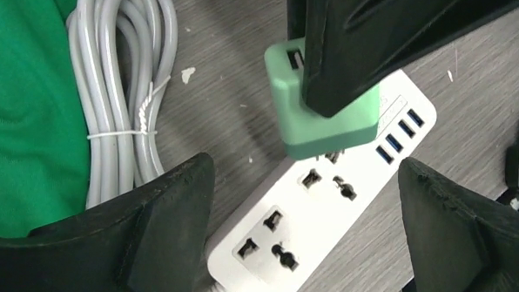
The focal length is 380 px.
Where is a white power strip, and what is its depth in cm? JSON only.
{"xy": [274, 240], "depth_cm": 19.7}
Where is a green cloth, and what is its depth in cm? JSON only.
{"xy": [15, 147], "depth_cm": 17.2}
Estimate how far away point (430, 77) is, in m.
0.272
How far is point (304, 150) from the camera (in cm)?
15.0
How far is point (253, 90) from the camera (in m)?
0.233
